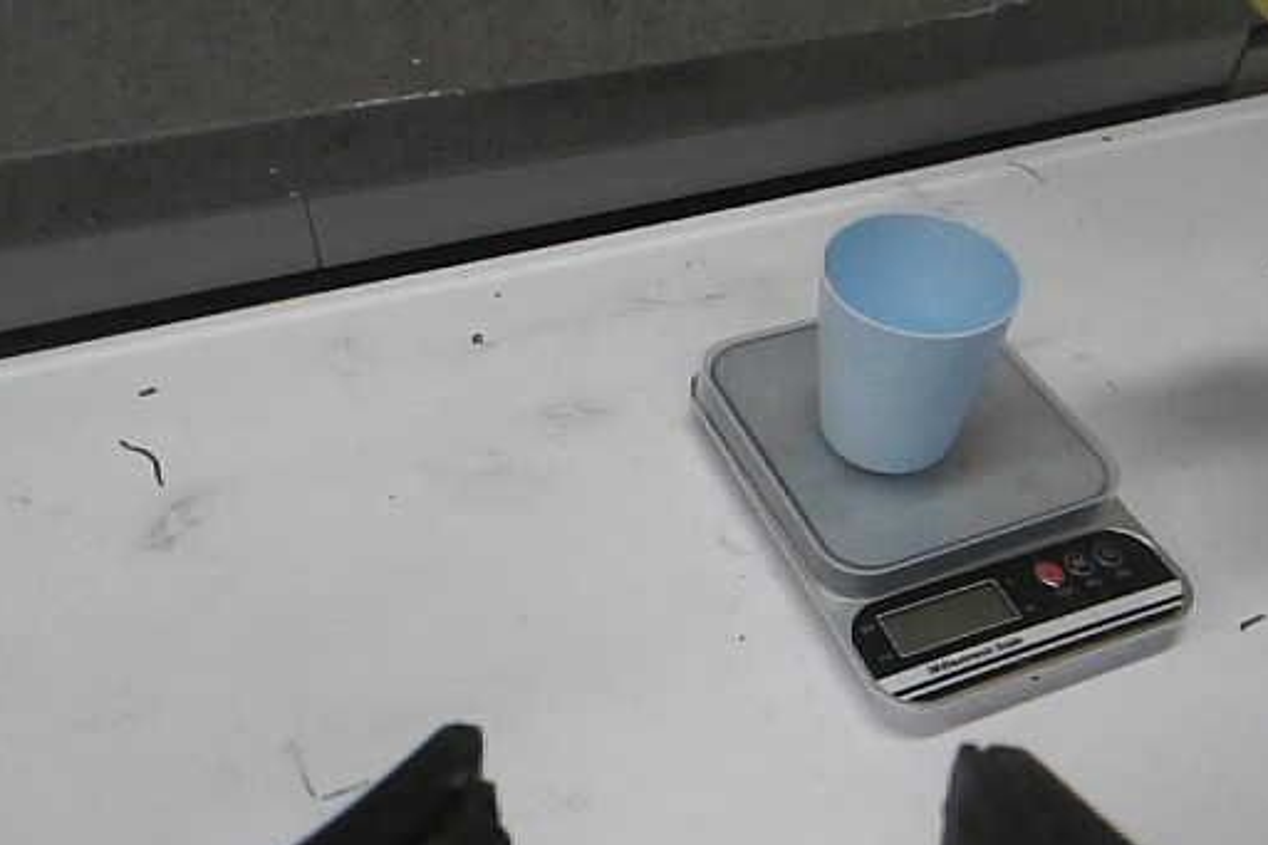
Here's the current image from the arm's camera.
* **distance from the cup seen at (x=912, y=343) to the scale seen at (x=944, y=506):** 3.3 inches
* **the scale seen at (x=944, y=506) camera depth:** 19.2 inches
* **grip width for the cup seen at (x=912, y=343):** 2.7 inches
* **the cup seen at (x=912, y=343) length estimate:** 3.9 inches
